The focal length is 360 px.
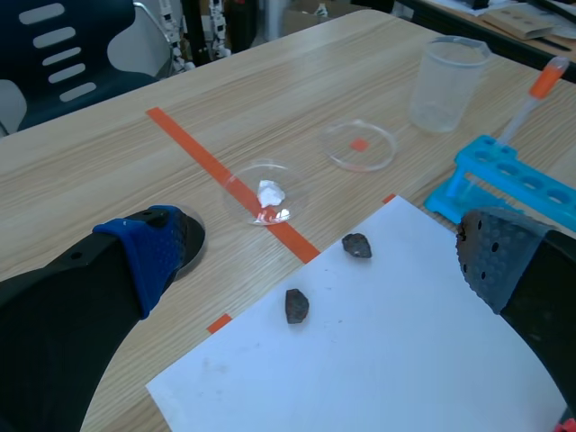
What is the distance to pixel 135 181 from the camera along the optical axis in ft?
1.295

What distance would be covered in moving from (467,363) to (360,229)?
0.149 meters

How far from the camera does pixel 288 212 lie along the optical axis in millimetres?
369

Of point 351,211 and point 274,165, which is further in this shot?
point 274,165

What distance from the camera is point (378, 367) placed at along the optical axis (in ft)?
0.878

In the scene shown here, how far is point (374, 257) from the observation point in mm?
334

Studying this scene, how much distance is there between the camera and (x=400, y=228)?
1.173 feet

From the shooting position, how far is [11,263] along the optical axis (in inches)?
12.66

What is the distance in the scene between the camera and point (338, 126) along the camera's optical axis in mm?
470

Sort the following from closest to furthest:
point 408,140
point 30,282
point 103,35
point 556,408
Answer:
point 30,282 → point 556,408 → point 408,140 → point 103,35

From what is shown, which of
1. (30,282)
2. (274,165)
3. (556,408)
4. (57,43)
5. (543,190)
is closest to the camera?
(30,282)

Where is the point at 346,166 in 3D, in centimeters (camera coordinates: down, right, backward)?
(-6.5, 6.4, -41.7)

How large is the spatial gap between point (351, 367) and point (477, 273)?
19.0cm

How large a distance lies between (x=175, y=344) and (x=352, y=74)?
47.8 centimetres

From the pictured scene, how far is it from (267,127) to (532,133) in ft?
1.166

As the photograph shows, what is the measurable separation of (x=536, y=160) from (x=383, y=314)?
1.009 ft

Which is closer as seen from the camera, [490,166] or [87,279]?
[87,279]

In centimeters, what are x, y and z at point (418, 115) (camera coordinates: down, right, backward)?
(-14.1, 16.7, -46.4)

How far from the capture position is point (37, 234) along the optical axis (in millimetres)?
344

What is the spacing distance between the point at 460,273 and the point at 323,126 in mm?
253

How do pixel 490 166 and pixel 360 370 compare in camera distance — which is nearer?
pixel 360 370

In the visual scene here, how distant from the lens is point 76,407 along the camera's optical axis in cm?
7.4

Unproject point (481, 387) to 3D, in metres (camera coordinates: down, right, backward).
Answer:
(0.123, 0.141, -0.260)
